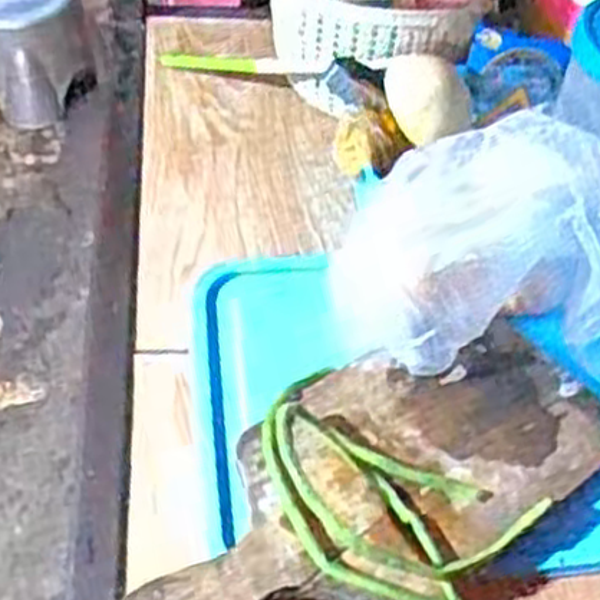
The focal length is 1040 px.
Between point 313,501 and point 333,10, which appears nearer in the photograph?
point 313,501

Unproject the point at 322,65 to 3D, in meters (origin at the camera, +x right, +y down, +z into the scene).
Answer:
(0.018, -0.192, 0.846)

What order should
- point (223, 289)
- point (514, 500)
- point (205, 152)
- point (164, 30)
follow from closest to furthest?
point (514, 500) < point (223, 289) < point (205, 152) < point (164, 30)

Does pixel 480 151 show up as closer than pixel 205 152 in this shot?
Yes

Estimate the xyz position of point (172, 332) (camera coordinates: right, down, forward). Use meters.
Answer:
(-0.091, 0.023, 0.753)

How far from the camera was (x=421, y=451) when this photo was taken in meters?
0.677

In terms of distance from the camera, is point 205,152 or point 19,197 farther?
point 19,197

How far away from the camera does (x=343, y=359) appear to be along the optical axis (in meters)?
0.719

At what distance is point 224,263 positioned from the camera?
0.783m

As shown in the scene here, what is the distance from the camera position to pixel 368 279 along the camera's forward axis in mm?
687

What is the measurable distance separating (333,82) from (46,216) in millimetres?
1073

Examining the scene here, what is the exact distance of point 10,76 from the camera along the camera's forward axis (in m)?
1.962

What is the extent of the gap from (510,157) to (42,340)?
1199 millimetres

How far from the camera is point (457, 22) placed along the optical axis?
81.7cm

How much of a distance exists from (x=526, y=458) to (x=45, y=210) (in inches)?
51.07

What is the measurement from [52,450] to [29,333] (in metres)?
0.230

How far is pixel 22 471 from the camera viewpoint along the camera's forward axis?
151.9 cm

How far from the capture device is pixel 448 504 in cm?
65.2

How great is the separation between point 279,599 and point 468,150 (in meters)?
0.286

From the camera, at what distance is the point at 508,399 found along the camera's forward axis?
704 millimetres

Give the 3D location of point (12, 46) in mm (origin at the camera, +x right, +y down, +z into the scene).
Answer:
(-525, -464, 1925)

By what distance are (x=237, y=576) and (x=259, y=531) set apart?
3.2 cm

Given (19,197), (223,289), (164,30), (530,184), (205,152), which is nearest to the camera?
(530,184)
